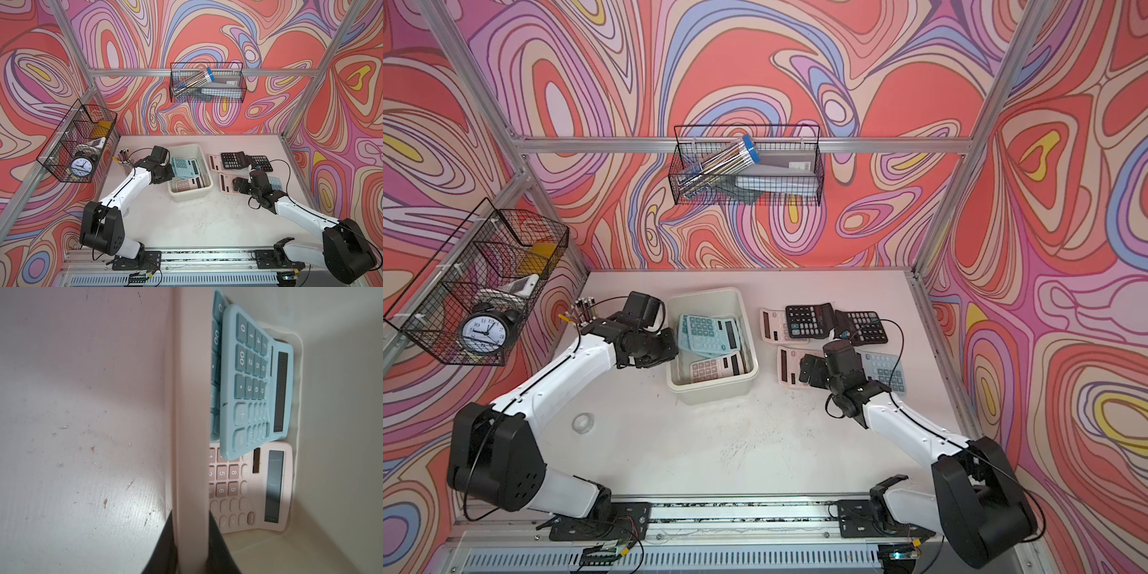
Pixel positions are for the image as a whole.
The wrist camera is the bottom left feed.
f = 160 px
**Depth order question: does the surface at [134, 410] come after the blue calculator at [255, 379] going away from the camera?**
Yes.

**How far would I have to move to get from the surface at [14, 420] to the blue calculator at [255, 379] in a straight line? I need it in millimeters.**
239 mm.

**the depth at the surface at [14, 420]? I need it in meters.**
0.159 m.

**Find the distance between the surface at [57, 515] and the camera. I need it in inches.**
7.1 in.

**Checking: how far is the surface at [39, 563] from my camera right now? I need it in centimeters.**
17.9 cm.

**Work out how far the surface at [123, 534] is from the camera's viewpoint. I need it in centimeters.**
20.4 cm.

